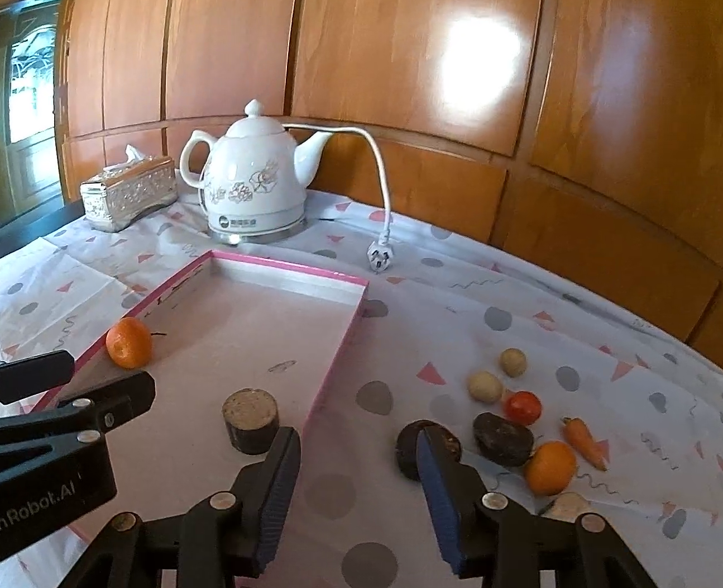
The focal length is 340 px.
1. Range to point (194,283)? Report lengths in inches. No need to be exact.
About 13 in from the camera.
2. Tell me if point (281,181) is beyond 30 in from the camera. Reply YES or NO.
NO.
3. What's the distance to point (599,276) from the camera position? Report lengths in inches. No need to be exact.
Depth: 17 in.
